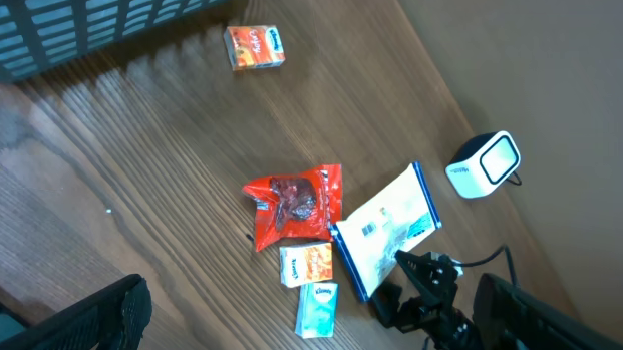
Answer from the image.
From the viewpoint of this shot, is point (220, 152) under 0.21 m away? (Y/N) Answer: N
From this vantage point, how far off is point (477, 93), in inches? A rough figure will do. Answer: 27 in
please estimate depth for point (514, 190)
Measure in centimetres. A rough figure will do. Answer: 76 cm
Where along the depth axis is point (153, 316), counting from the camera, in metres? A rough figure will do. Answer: 0.37 m
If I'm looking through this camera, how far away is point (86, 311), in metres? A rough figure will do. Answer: 0.07 m
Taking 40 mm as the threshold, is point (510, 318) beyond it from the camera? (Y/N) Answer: Y
